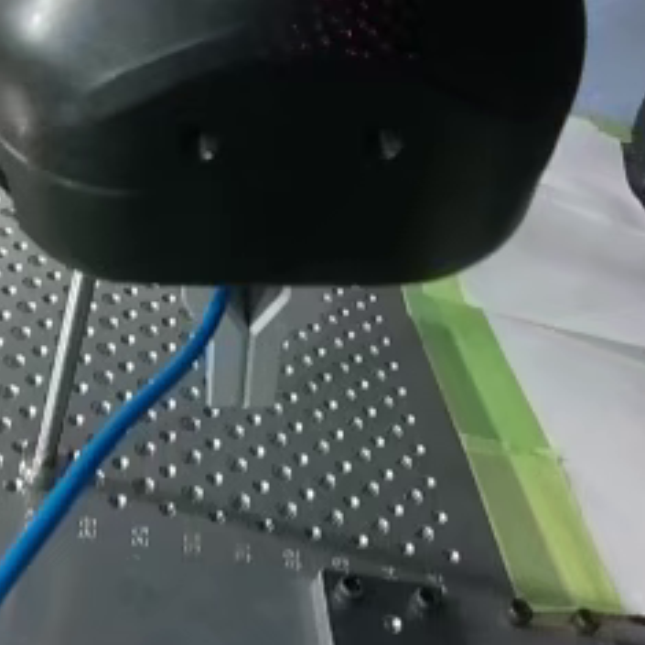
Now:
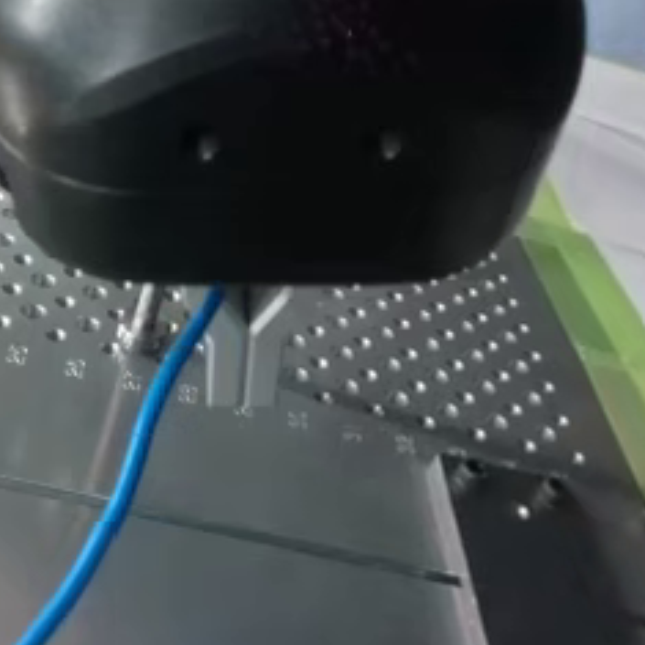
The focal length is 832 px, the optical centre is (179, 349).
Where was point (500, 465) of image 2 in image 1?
[379, 573]
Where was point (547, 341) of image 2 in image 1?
[432, 432]
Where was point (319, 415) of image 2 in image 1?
[212, 536]
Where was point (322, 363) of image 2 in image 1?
[218, 479]
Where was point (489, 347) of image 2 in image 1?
[377, 443]
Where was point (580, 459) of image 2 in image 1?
[456, 558]
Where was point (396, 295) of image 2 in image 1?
[292, 395]
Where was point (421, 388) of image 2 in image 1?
[310, 496]
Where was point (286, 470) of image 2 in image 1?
[177, 601]
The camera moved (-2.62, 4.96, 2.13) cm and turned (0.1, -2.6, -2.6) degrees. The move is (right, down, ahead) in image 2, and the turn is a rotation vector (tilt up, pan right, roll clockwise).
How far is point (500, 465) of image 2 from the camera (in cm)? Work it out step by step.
Same point in image 1: (379, 573)
Lens distortion: small
Corrected for the turn = (379, 573) rotated by (-0.1, 2.6, 2.6) degrees = (409, 587)
Parallax in y = 587 - 465 = 122 px
Pixels from centre = 587 - 349 = 238 px
Depth = (focal length · move down - pixels from centre · move ahead) / parallax = (832 · 4.96 - 238 · 2.13) / 122 = (4126.72 - 506.94) / 122 = 3619.78 / 122 = 29.7 cm
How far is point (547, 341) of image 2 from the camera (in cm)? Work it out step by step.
Same point in image 1: (432, 432)
Lens distortion: small
Corrected for the turn = (432, 432) rotated by (-0.1, 2.6, 2.6) degrees = (470, 447)
Parallax in y = 447 - 341 = 106 px
Pixels from centre = 447 - 349 = 98 px
Depth = (focal length · move down - pixels from centre · move ahead) / parallax = (832 · 4.96 - 98 · 2.13) / 106 = (4126.72 - 208.74) / 106 = 3917.98 / 106 = 37.0 cm
